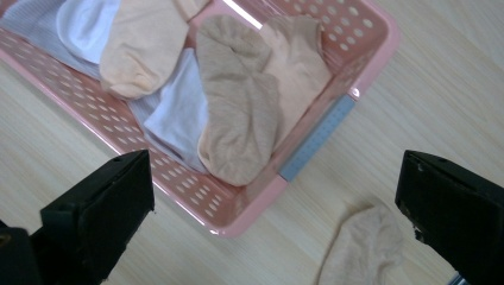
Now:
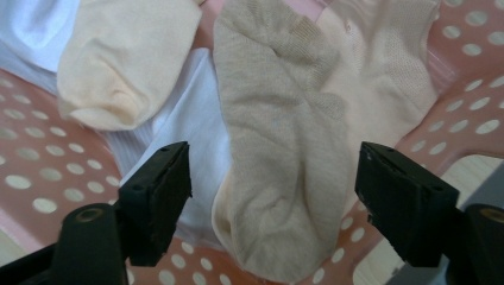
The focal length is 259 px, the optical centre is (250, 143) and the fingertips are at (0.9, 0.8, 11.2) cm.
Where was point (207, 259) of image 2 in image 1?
[195, 176]
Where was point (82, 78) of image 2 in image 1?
[116, 67]
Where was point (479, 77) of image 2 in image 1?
[350, 62]
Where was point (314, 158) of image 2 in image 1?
[256, 110]
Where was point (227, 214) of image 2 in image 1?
[207, 148]
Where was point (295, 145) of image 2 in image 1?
[247, 104]
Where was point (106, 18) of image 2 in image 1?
[130, 30]
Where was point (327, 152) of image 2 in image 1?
[264, 106]
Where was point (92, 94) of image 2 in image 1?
[122, 76]
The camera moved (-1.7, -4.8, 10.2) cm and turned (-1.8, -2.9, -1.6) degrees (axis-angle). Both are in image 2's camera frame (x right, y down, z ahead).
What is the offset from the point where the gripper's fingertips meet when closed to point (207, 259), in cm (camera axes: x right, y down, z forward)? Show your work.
Match in image 1: (195, 176)
Lens distortion: small
Corrected for the turn = (195, 176) rotated by (1.8, 2.9, 1.6) degrees = (208, 166)
Shift in y = 166 - 259 = -93 px
Pixels from centre = 166 - 143 = 23 px
Depth = (focal length × move down - pixels from centre × move ahead) / shift = (259 × (-4.8) - 23 × 10.2) / (-93) = (-1243.2 - 234.6) / (-93) = -1477.8 / (-93) = 15.9 cm
Right of the camera = (x - centre x) × depth / focal length = (207 - 250) × 15.9 / 259 = -2.6 cm
Down from the camera = (y - centre y) × depth / focal length = (259 - 143) × 15.9 / 259 = 7.1 cm
From the fingertips = (right, down, depth) - fingertips = (-2.6, 7.1, 15.9) - (0.9, 0.8, 11.2) = (-3.5, 6.3, 4.7) cm
Between the fingers? no
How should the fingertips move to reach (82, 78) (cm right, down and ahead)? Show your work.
Match in image 1: (116, 67)
Lens distortion: small
Corrected for the turn = (116, 67) rotated by (1.8, 2.9, 1.6) degrees = (133, 57)
Shift in x = 133 - 82 = 51 px
Pixels from centre = 133 - 250 = -117 px
Depth = (focal length × move right - pixels from centre × move ahead) / shift = (259 × (-1.7) - (-117) × 10.2) / 51 = (-440.3 - (-1193.4)) / 51 = 753.1 / 51 = 14.8 cm
Right of the camera ≈ -9.8 cm
Down from the camera ≈ -3.7 cm
From the fingertips = (right, down, depth) - fingertips = (-9.8, -3.7, 14.8) - (0.9, 0.8, 11.2) = (-10.7, -4.5, 3.6) cm
Between the fingers? no
